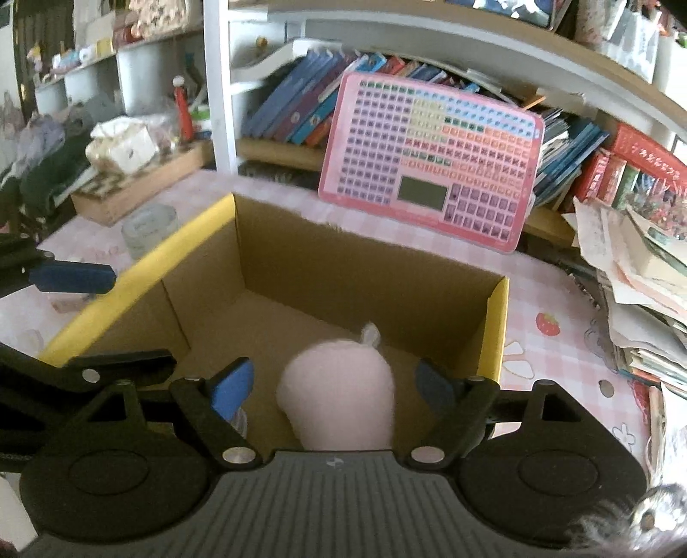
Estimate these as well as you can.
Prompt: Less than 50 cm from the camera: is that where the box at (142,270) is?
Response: Yes

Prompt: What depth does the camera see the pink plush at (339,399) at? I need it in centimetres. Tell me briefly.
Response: The camera is separated from the pink plush at (339,399) by 18.4 cm.

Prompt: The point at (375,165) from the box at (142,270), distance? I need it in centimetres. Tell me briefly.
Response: The distance from the point at (375,165) to the box at (142,270) is 36.3 cm.

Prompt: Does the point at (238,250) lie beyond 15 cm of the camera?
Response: Yes

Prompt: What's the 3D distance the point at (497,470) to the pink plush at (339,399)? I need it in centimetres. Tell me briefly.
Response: Going straight from the point at (497,470) to the pink plush at (339,399) covers 14.3 cm.

